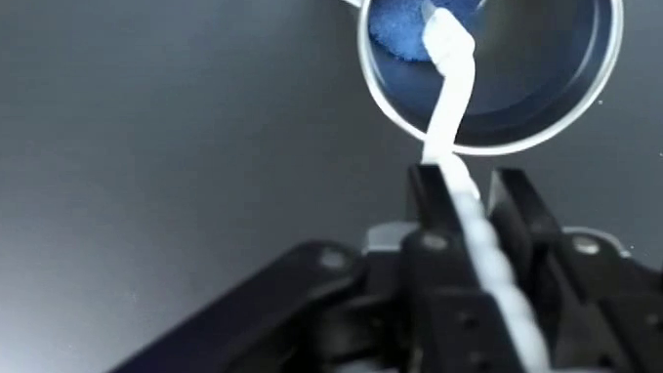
Distance of the spot at (462, 286) relative to the spot at (43, 78)? (in centimeters) Reply in plain English.
My estimate is 43.1 centimetres.
Which is more close to camera, the spot at (12, 337) or the spot at (348, 99)? Reply in plain English.
The spot at (348, 99), I think.
Given the spot at (304, 20) and the spot at (462, 286), return the one closer to the camera. Reply in plain English.
Going with the spot at (462, 286).
How far is the spot at (348, 99) from the spot at (612, 345)? (in centimeters) Reply in plain English.
They're about 38.5 centimetres apart.
Estimate depth: the spot at (612, 345). (in centimeters) Reply in plain English.
It's roughly 9.9 centimetres from the lens.
What is the depth value of the spot at (43, 78)? (in centimeters) Reply in plain English.
It's about 47.6 centimetres away.
Q: distance between the spot at (304, 20) and the spot at (12, 337)? (in centimeters) Reply in plain English.
It's about 33.1 centimetres.
Determine whether the spot at (316, 261) is located at a distance greater than 6 centimetres from the camera. Return a boolean.
true
